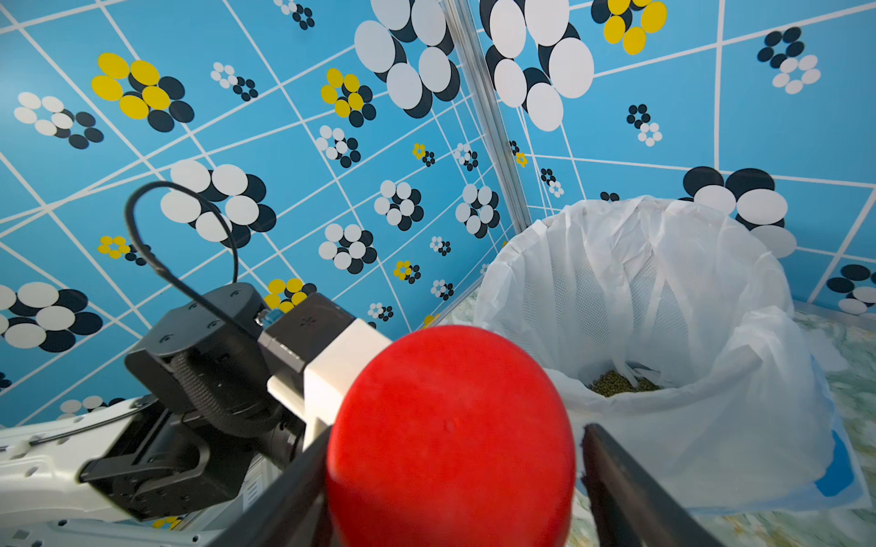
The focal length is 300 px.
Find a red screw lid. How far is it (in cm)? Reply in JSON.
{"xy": [450, 441], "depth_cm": 7.4}
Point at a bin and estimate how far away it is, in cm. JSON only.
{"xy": [639, 265], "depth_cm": 35.2}
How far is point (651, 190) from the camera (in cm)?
54.7
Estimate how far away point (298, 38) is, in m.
0.490
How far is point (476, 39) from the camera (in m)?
0.633
